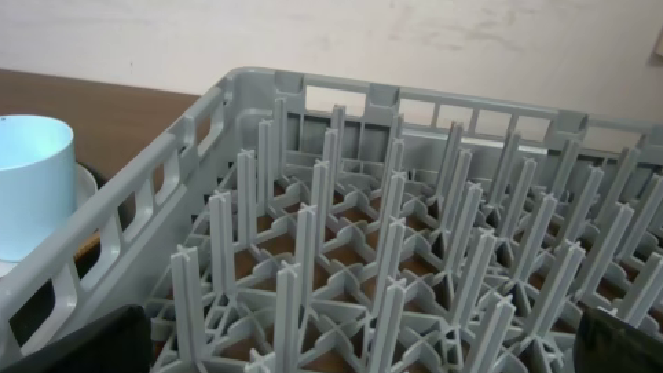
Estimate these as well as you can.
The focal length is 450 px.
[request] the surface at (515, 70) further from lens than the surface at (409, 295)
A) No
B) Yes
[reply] B) Yes
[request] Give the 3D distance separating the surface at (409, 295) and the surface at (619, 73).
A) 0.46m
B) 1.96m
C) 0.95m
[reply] A) 0.46m
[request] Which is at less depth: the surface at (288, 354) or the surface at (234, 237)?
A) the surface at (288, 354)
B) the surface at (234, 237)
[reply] A) the surface at (288, 354)
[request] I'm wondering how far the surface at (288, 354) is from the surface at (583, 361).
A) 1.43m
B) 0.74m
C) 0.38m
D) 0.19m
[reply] D) 0.19m
